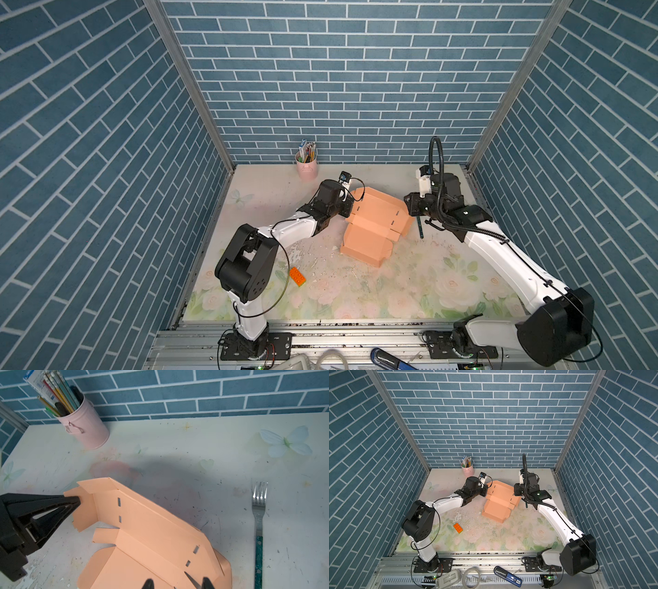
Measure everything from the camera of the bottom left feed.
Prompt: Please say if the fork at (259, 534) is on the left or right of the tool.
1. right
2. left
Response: 1

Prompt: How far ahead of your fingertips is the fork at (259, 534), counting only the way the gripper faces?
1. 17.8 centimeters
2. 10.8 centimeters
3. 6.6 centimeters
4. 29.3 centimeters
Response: 1

